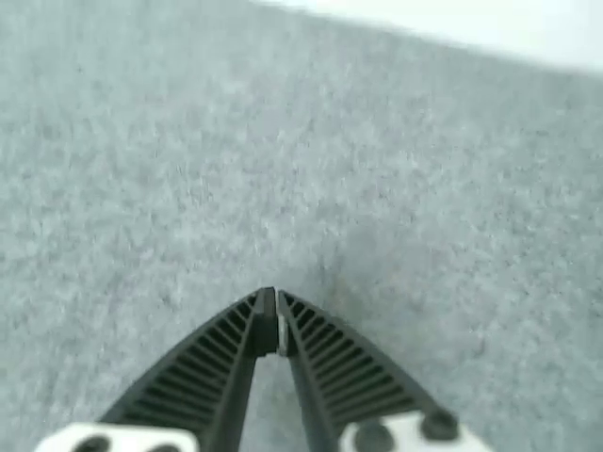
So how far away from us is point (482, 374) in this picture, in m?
About 0.285 metres
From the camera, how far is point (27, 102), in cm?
About 31.3 centimetres
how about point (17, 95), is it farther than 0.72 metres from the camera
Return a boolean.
False
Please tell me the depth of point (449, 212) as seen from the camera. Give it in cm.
About 34.0 centimetres
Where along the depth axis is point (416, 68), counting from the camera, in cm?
About 40.9 centimetres
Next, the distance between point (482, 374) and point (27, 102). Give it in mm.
About 374 millimetres
